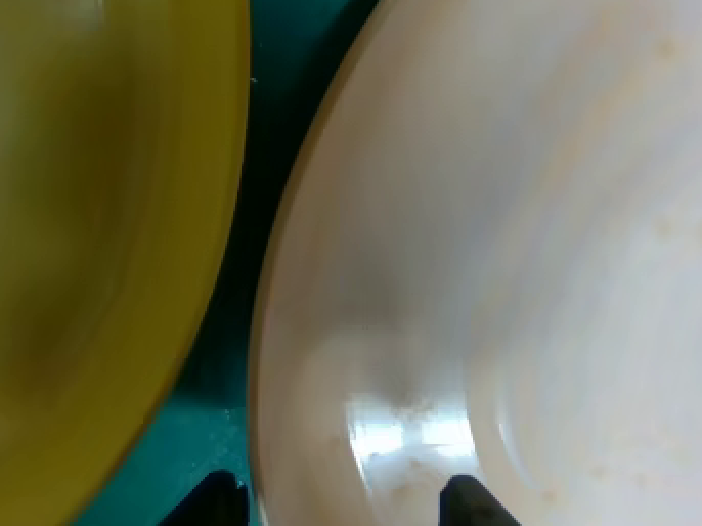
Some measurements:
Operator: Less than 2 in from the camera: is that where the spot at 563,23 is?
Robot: no
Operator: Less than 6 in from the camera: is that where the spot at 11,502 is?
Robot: yes
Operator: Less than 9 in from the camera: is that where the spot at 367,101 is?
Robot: yes
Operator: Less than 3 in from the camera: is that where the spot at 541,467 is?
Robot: no
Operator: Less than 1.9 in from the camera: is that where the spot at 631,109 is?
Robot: no
